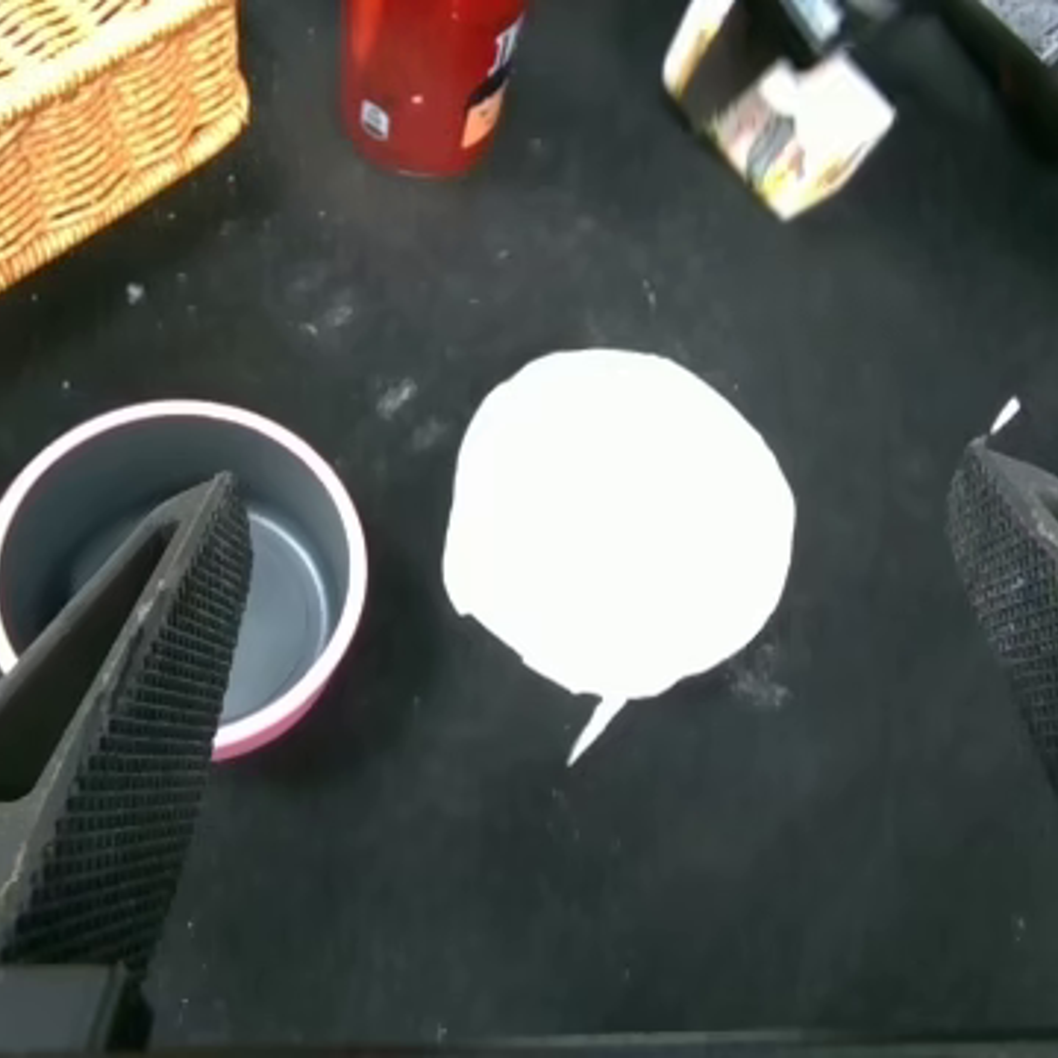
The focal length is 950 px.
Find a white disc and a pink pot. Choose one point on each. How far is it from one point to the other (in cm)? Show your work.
White disc: pixel (624, 530), depth: about 27.6 cm
Pink pot: pixel (289, 612), depth: about 27.8 cm
Difference across the image: about 10.1 cm
Depth difference = 27.8 - 27.6 = 0.2 cm
Distance = sqrt(difference across the image^2 + depth difference^2) = sqrt(10.1^2 + 0.2^2) = 10.1 cm
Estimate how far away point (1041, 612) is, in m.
0.099
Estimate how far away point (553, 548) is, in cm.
26.9
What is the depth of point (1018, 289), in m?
0.393
